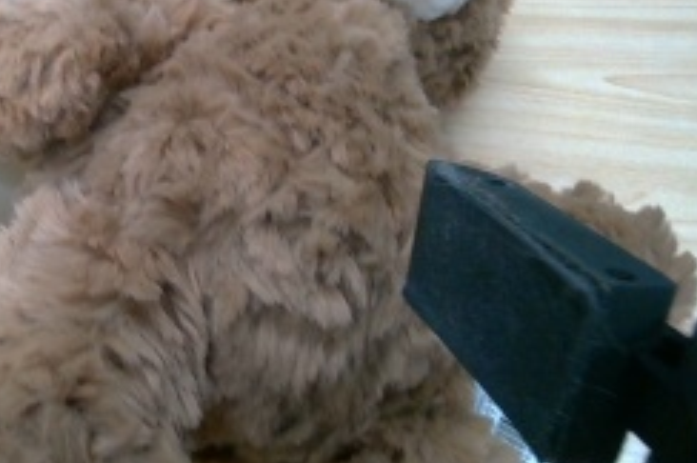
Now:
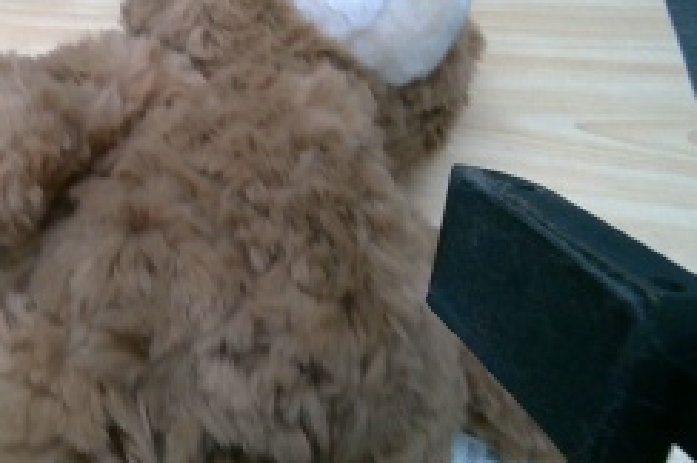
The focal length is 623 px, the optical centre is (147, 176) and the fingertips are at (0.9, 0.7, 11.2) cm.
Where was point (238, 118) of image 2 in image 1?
[278, 30]
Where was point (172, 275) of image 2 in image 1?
[220, 155]
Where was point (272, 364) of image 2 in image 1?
[315, 232]
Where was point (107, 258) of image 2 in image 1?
[159, 141]
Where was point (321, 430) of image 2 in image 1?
[360, 293]
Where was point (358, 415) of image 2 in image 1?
[394, 286]
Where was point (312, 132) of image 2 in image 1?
[350, 41]
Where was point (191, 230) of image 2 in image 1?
[236, 120]
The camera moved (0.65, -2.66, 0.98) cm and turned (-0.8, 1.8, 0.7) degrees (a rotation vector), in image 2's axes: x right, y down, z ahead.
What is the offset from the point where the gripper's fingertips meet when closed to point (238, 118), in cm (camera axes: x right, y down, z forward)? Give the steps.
Match in image 1: (278, 30)
Lens distortion: small
Corrected for the turn = (278, 30) rotated by (0.8, -1.8, -0.7) degrees = (256, 20)
Disparity in y = 20 − 118 = -98 px
Pixels from centre = 20 − 176 = -156 px
Depth = (focal length × move down − pixels from centre × move ahead) ÷ disparity = (623 × (-2.66) − (-156) × 0.98) ÷ (-98) = (-1657.18 − (-152.88)) ÷ (-98) = -1504.3 ÷ (-98) = 15.3 cm
Right of the camera = (x − centre x) × depth ÷ focal length = (238 − 147) × 15.3 ÷ 623 = 2.2 cm
Down from the camera = (y − centre y) × depth ÷ focal length = (118 − 176) × 15.3 ÷ 623 = -1.4 cm
From the fingertips = (right, down, depth) − fingertips = (2.2, -1.4, 15.3) − (0.9, 0.7, 11.2) = (1.3, -2.1, 4.1) cm
Is that point where the fingertips would close? no
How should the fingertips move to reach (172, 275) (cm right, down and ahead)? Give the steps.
Match in image 1: (220, 155)
Lens distortion: small
Corrected for the turn = (220, 155) rotated by (0.8, -1.8, -0.7) degrees = (200, 146)
Disparity in y = 146 − 275 = -129 px
Pixels from centre = 146 − 176 = -30 px
Depth = (focal length × move down − pixels from centre × move ahead) ÷ disparity = (623 × (-2.66) − (-30) × 0.98) ÷ (-129) = (-1657.18 − (-29.4)) ÷ (-129) = -1627.78 ÷ (-129) = 12.6 cm
Right of the camera = (x − centre x) × depth ÷ focal length = (172 − 147) × 12.6 ÷ 623 = 0.5 cm
Down from the camera = (y − centre y) × depth ÷ focal length = (275 − 176) × 12.6 ÷ 623 = 2.0 cm
From the fingertips = (right, down, depth) − fingertips = (0.5, 2.0, 12.6) − (0.9, 0.7, 11.2) = (-0.4, 1.3, 1.4) cm
Is that point where the fingertips would close? maybe
